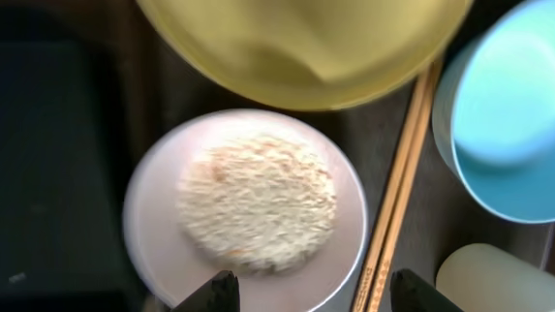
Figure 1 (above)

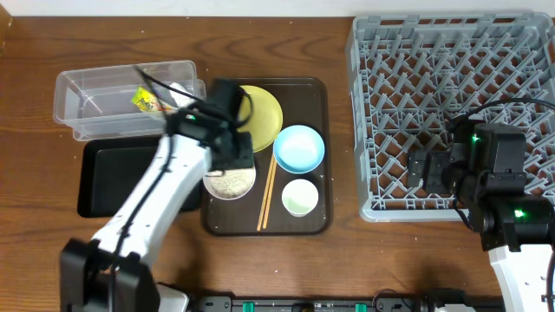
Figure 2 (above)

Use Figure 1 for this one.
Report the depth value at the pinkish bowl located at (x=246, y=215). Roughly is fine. 20 centimetres
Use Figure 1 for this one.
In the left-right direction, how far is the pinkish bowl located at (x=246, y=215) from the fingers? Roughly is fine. left by 4 centimetres
